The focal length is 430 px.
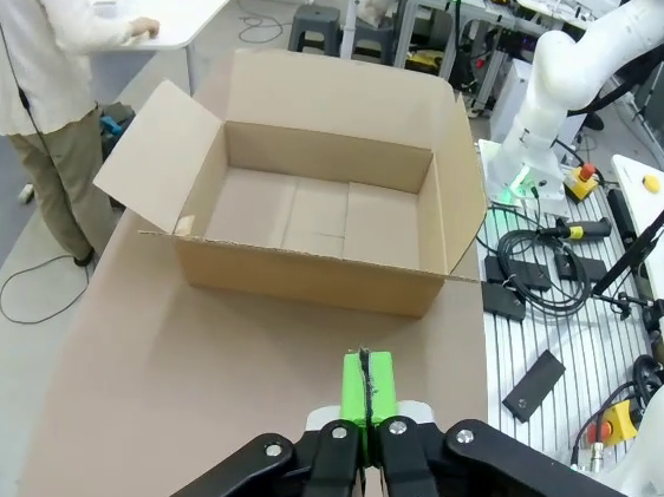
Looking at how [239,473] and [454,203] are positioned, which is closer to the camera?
[239,473]

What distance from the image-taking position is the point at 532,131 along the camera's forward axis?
87.1 centimetres

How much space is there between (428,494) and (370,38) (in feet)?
8.764

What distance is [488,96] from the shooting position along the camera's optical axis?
241.3cm

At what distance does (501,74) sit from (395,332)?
227.0cm

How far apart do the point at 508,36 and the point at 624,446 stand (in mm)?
2174

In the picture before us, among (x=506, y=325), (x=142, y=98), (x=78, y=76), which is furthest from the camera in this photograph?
(x=142, y=98)

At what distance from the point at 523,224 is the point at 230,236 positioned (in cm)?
68.3

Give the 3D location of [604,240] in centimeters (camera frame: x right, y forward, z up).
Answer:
(70.0, 94.8, 2.3)

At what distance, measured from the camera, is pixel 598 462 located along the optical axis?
55.6 cm

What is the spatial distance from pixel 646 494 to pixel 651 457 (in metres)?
0.060

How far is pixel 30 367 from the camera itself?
4.184ft

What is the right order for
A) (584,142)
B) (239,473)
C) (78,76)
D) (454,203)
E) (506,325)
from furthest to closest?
(584,142)
(78,76)
(506,325)
(454,203)
(239,473)

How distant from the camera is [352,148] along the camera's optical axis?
685mm

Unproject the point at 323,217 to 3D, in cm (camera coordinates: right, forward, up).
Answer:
(-1.4, 69.7, 5.0)

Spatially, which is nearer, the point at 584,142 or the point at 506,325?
the point at 506,325

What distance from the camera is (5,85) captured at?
827 millimetres

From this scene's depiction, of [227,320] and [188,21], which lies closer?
[227,320]

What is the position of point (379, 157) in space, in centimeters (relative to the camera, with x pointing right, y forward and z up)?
(7.9, 69.7, 15.1)

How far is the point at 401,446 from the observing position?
93mm

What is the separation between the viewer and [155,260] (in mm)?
612

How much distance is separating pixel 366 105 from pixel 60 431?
0.650 metres

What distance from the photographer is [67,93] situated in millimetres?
940
